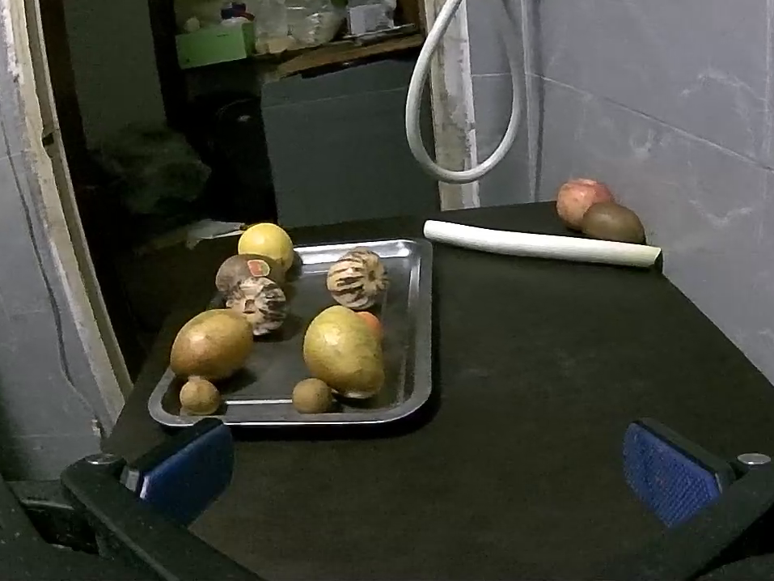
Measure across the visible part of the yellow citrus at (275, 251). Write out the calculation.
Physical span ≈ 6.2 cm
Edges: (245, 230), (294, 264)
Apparent span = sqrt((294 - 245)^2 + (264 - 230)^2) = 60 px
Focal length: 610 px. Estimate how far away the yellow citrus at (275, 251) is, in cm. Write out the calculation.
Depth = focal length * physical span / apparent span = 610 * 6.2 / 60 = 63.0 cm
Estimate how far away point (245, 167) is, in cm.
184.0
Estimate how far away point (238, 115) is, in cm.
182.9
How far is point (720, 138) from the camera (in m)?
0.425
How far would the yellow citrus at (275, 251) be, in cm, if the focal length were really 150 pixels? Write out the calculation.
Depth = focal length * physical span / apparent span = 150 * 6.2 / 60 = 15.5 cm
